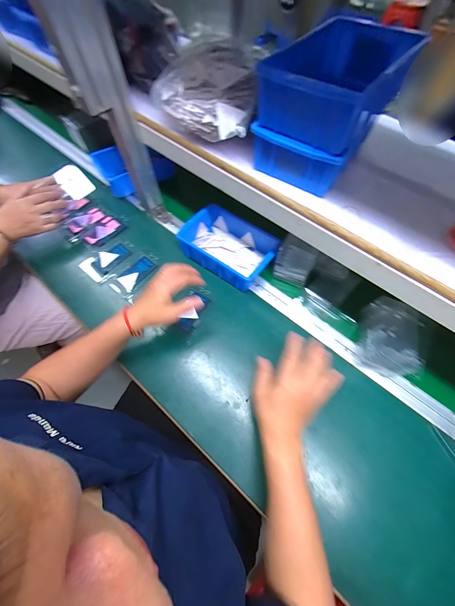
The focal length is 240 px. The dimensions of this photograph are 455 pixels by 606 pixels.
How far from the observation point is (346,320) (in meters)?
0.50

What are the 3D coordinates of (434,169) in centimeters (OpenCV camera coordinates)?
(31.1, -20.2, 36.2)

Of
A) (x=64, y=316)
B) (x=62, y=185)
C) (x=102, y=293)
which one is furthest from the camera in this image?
(x=64, y=316)

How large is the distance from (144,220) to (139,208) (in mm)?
48

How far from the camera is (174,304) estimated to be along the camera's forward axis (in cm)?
40.6

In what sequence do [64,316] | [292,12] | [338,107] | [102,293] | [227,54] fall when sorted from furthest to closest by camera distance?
1. [292,12]
2. [64,316]
3. [102,293]
4. [227,54]
5. [338,107]

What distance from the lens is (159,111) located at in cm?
42.0

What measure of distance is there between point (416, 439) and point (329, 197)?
434mm

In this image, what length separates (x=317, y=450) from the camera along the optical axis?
413 mm

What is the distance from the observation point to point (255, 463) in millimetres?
403

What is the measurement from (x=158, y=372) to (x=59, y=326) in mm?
445

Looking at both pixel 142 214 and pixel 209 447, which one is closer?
pixel 209 447

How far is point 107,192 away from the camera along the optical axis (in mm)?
698

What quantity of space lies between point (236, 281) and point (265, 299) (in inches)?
3.24

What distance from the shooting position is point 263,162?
0.36m

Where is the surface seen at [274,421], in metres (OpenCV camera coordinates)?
(0.068, 0.172, 0.349)

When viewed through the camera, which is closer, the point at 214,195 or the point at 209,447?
the point at 209,447

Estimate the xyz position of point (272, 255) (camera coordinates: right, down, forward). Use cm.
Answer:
(9.4, -10.1, 50.7)

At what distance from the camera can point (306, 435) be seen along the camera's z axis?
426 mm

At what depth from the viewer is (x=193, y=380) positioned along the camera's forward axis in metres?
0.46

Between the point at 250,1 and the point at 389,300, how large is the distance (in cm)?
67.7

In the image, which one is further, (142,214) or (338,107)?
(142,214)

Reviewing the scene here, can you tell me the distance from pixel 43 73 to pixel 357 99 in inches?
31.31
